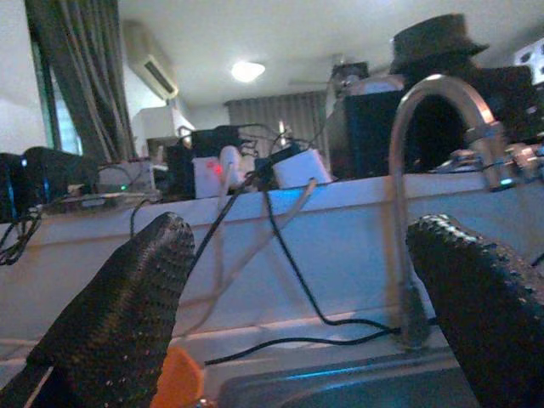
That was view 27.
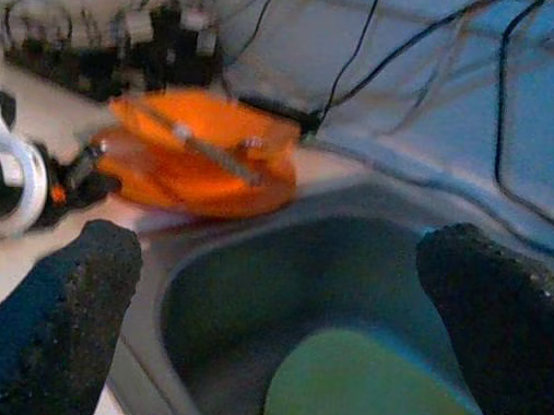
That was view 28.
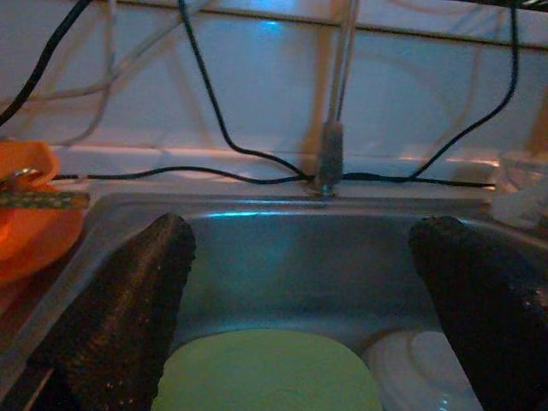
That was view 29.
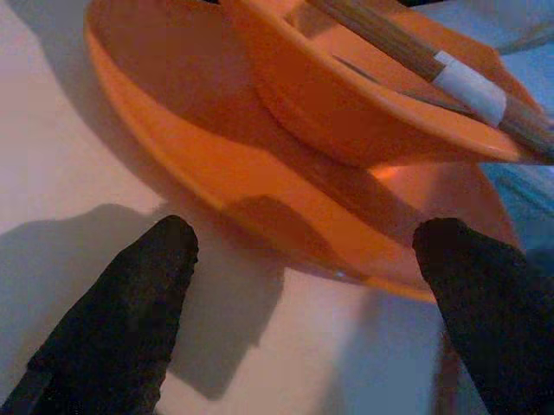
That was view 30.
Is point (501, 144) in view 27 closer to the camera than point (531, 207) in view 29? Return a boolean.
True

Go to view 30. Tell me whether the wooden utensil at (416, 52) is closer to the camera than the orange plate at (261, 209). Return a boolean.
True

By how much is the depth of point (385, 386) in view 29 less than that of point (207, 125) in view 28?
14.4 cm

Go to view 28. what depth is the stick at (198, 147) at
37.3 cm

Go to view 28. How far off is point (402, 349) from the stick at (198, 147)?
32.4 cm

